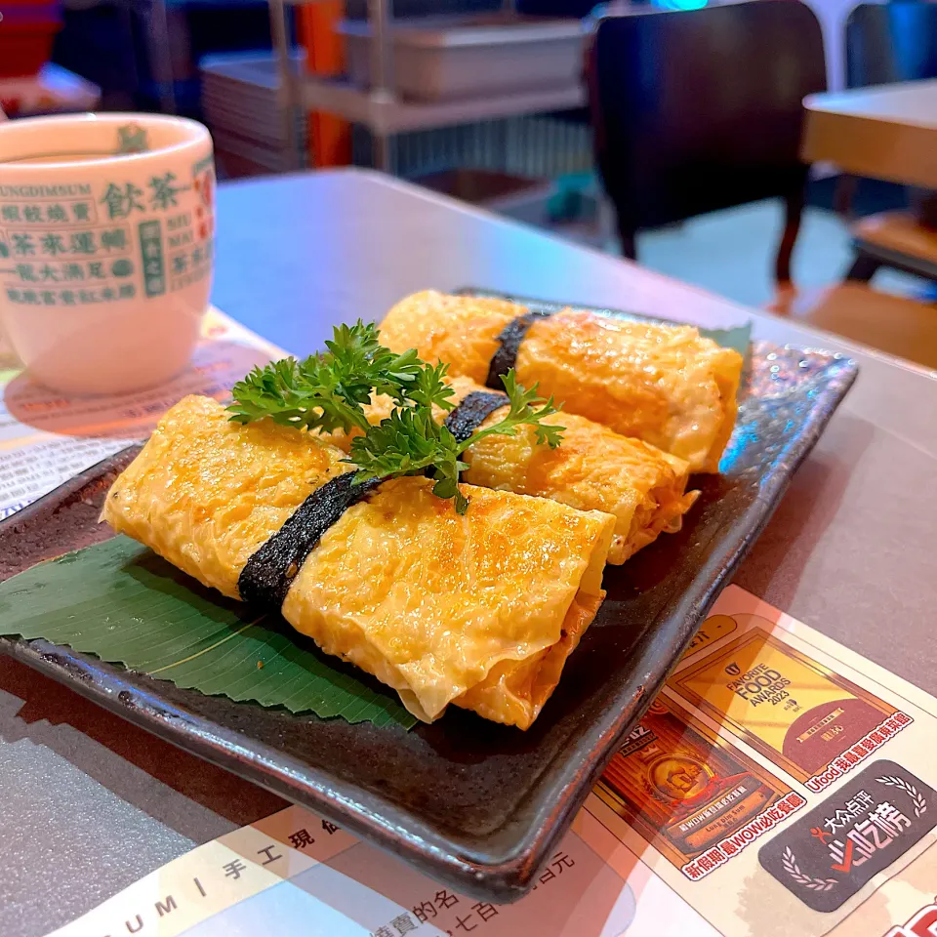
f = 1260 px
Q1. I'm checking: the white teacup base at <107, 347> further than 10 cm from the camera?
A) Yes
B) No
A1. A) Yes

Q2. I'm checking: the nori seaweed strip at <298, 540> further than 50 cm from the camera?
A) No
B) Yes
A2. A) No

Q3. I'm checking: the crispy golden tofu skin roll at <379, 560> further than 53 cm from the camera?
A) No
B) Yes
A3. A) No

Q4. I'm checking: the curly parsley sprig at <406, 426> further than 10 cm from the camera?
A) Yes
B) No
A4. A) Yes

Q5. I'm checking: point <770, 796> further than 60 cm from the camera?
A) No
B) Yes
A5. A) No

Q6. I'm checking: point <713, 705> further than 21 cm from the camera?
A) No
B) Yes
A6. B) Yes

